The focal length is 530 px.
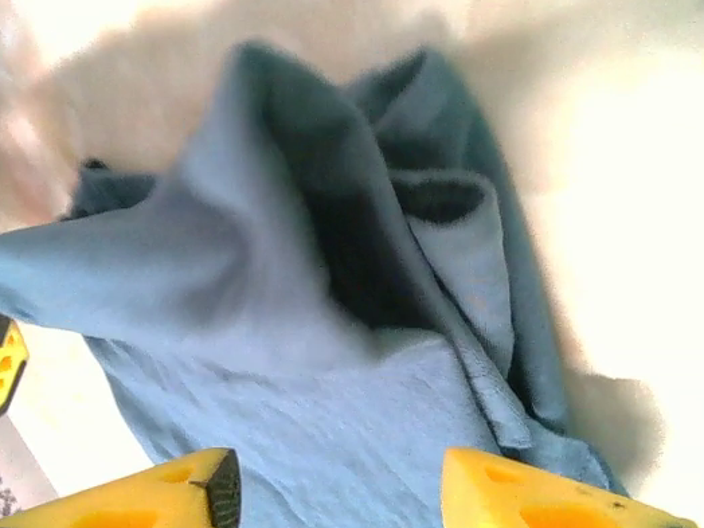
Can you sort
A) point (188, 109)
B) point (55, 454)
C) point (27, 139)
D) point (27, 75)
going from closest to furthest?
point (188, 109) < point (27, 75) < point (27, 139) < point (55, 454)

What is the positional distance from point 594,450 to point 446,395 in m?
0.044

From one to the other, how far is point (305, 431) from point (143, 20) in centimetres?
16.9

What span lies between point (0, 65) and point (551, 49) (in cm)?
27.6

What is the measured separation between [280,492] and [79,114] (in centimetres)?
20.1

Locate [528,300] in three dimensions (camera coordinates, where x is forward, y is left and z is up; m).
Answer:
(0.148, -0.049, -0.010)

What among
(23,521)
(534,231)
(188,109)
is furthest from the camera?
(188,109)

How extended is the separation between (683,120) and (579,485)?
83 millimetres

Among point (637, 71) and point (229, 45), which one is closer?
point (637, 71)

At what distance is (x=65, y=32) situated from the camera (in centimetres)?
22.5

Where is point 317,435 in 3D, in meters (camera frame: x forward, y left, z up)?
(0.206, 0.014, -0.068)

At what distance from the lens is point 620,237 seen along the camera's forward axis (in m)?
0.132

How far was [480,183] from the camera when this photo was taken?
0.128m

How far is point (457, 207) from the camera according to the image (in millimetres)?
135

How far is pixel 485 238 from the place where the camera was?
12.9 cm

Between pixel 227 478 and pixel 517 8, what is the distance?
0.385 feet

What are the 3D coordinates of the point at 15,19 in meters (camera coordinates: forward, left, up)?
(0.242, 0.158, 0.114)

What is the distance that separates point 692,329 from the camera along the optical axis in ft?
0.433

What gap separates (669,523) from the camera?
6.5cm

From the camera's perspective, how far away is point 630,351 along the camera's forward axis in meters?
0.144

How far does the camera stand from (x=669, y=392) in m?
0.142

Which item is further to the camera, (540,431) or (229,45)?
(229,45)

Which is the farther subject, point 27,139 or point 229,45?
point 27,139
